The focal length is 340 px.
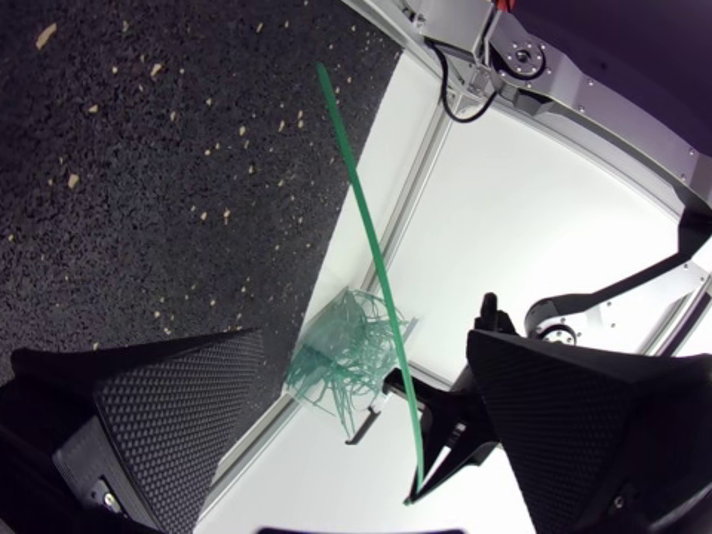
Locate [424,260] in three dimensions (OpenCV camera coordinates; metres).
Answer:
(0.165, -0.015, 0.798)

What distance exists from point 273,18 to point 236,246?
16.0 centimetres

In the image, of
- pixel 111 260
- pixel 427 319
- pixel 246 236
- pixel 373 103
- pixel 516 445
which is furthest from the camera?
pixel 427 319

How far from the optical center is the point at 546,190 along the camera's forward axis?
62.3 centimetres

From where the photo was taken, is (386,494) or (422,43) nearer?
(422,43)

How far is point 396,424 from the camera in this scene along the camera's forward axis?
77.2cm

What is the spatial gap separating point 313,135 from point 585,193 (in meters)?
0.619

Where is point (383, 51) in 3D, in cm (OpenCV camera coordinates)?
(2.4, -20.4, 27.2)

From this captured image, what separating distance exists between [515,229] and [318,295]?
17.79 inches

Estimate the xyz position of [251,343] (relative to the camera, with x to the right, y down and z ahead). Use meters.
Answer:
(-0.030, 0.022, 0.093)

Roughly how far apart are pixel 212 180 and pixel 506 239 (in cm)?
66.6

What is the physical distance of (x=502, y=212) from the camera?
26.88 inches

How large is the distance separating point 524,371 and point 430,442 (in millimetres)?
197

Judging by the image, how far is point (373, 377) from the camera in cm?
49.0

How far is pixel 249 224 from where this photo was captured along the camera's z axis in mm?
243

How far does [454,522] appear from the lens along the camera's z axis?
56.1cm

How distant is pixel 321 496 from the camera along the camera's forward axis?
0.559 m

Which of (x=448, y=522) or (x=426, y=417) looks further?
(x=448, y=522)

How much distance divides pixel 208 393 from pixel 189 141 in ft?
0.428

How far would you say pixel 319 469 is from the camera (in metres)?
0.611

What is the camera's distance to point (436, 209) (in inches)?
29.22

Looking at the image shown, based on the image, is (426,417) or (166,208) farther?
(426,417)

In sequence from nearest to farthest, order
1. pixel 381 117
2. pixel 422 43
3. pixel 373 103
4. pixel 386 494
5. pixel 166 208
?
pixel 166 208
pixel 422 43
pixel 373 103
pixel 381 117
pixel 386 494
